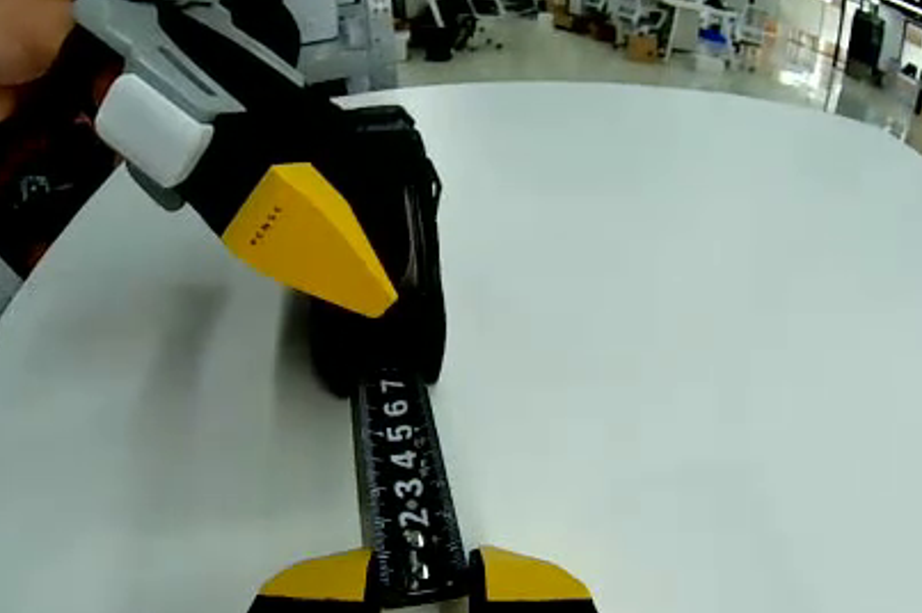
<question>Does the blade near (401, 465) measure wider than 0.057 m across?</question>
<answer>No</answer>
<question>Find the distance between the blade near (401, 465) and the camera. (Unit: meters)</question>
<answer>Approx. 0.134 m</answer>
